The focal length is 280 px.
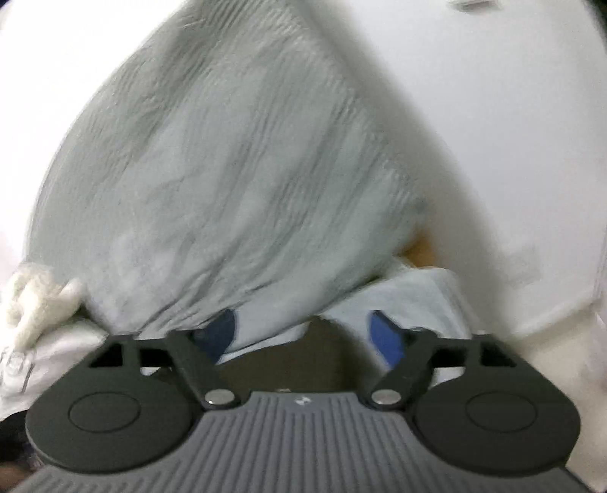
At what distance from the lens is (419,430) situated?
0.148ft

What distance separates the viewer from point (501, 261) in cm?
34.6

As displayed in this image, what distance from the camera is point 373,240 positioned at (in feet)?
0.941

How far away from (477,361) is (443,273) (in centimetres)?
18.5

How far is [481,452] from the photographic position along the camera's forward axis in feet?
0.113

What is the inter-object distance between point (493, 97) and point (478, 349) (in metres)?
0.336

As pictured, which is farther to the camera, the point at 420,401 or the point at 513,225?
the point at 513,225

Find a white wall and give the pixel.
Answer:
(493, 114)

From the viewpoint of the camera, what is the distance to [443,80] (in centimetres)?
27.7

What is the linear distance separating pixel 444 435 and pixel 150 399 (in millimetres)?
62

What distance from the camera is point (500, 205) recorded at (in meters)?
0.315

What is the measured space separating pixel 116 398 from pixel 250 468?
0.117 feet

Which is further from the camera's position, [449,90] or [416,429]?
[449,90]

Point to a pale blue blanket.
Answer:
(417, 296)

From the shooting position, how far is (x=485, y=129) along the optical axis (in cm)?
28.2

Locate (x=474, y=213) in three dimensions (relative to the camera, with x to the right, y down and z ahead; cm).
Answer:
(22.8, -4.8, 33.6)

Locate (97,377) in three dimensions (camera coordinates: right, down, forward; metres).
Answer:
(-0.053, 0.033, 0.053)

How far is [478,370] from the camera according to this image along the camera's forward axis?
0.060 meters

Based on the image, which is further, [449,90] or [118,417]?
[449,90]
